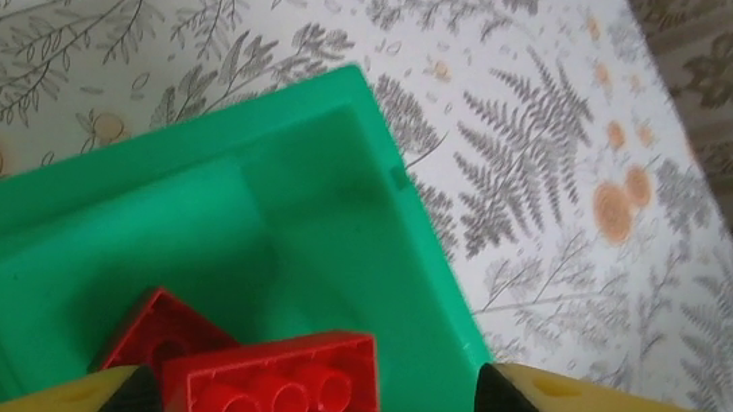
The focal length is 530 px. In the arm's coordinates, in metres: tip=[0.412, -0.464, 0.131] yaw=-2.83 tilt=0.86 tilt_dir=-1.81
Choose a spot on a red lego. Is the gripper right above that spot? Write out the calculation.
Red lego: pixel (252, 408)
Spot straight below the gripper: (210, 372)
Error right in the image: about 0.010 m
Error up in the image: about -0.008 m
Image right, in the arm's axes = (cos(yaw), sin(yaw)) = (cos(-2.83), sin(-2.83)) = (-0.952, -0.307)
Image up, in the arm's axes = (-sin(yaw), cos(yaw)) = (0.307, -0.952)
Move = error right * image right + error up * image up = 0.010 * (-0.952, -0.307) + (-0.008) * (0.307, -0.952) = (-0.012, 0.005) m
Target = tip + move = (0.412, -0.464) + (-0.012, 0.005) = (0.400, -0.459) m
Length of the move = sqrt((-0.012)^2 + 0.005^2) = 0.013 m
Lined up (within 0.02 m)? 0.013 < 0.02, so yes
